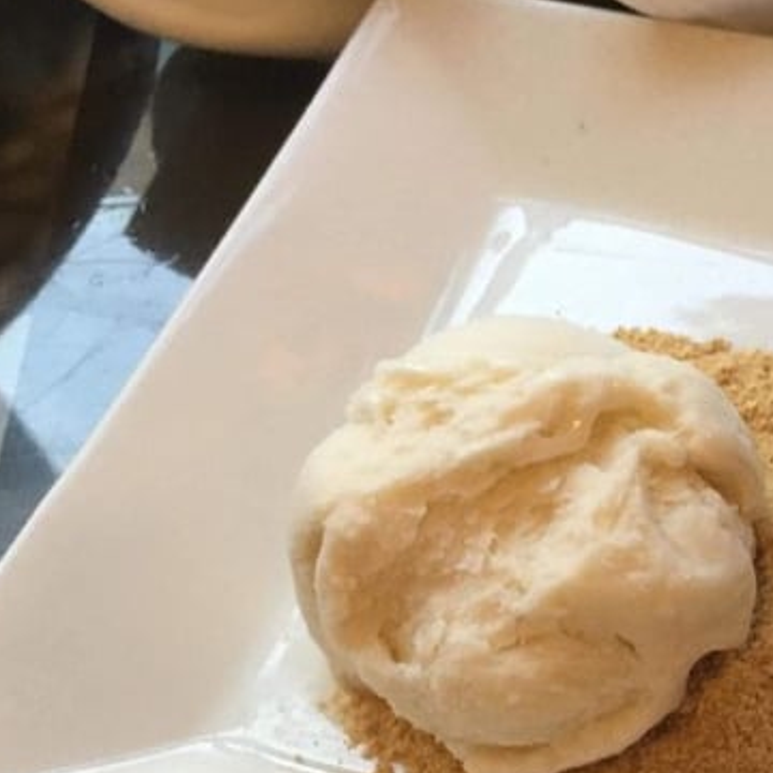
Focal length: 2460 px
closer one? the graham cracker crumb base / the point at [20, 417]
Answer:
The graham cracker crumb base.
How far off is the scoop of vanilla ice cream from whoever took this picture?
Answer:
35.3 cm.
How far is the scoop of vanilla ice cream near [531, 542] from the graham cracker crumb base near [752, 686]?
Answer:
3.9 cm.
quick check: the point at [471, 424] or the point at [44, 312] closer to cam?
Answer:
The point at [471, 424].
